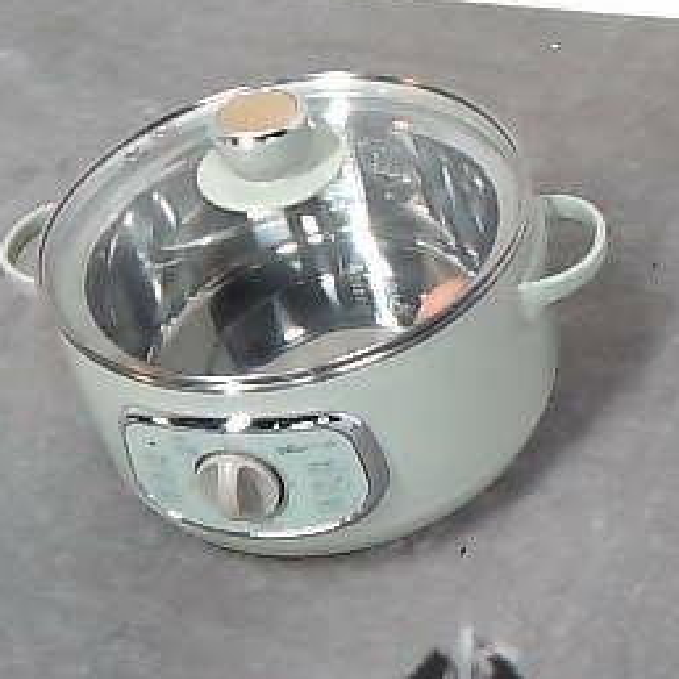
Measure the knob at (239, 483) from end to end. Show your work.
Actual size ≈ 3.9 cm
Endpoints: (211, 455), (270, 515)
Size in pixels = √((270 − 211)² + (515 − 455)²) = 84 px
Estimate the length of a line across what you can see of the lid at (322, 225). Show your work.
Actual size ≈ 23.7 cm
Endpoints: (42, 281), (524, 185)
Size in pixels = √((524 − 42)² + (281 − 185)²) = 491 px
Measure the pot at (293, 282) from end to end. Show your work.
Actual size ≈ 23.7 cm
Endpoints: (100, 434), (529, 186)
Size in pixels = √((529 − 100)² + (434 − 186)²) = 496 px
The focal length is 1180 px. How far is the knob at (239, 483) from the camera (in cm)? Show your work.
Distance = focal length × actual size ÷ size in pixels = 1180 × 3.9 ÷ 84 = 54.8 cm
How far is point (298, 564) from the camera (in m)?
0.603
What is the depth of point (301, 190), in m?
0.575
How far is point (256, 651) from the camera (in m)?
0.571
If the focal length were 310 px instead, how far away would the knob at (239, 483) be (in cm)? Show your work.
Distance = focal length × actual size ÷ size in pixels = 310 × 3.9 ÷ 84 = 14.4 cm
